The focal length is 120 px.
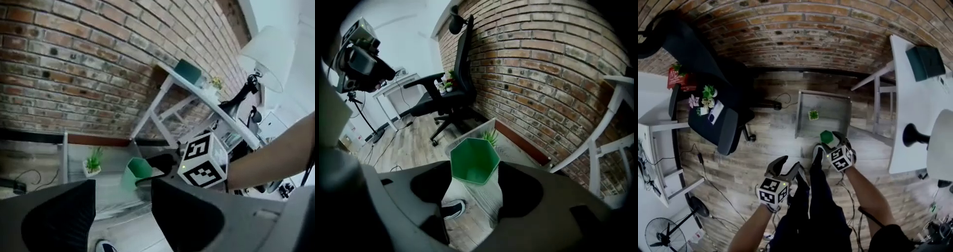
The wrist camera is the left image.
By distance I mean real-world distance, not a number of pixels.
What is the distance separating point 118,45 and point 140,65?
0.170m

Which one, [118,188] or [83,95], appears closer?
[118,188]

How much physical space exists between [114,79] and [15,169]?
2.571ft

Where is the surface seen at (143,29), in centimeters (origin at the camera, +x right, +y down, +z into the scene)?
(-4.4, -46.3, 50.3)

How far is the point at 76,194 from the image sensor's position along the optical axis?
0.201 ft

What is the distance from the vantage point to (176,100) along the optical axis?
1035 mm

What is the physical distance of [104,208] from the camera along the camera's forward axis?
351 mm

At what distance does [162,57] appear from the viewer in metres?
0.667

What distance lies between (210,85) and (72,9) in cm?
97.3

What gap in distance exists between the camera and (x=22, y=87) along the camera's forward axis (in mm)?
345

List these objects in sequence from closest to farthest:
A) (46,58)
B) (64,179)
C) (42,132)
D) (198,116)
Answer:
(64,179)
(46,58)
(42,132)
(198,116)

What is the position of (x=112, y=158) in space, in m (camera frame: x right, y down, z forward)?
(-0.194, 0.147, 0.515)

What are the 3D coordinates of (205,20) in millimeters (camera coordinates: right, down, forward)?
(330, -631, 629)

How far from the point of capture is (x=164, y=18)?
511 mm

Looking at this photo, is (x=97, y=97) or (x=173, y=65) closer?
(x=97, y=97)

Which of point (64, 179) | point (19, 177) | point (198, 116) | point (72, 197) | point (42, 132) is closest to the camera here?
point (72, 197)

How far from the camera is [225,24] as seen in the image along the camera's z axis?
0.725 metres

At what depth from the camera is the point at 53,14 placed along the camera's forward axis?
0.828 feet

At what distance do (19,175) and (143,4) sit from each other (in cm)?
109.2

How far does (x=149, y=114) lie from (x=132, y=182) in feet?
1.592

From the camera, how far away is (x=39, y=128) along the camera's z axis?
1.770ft

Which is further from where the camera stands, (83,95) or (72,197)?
(83,95)

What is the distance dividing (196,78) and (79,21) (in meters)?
0.603
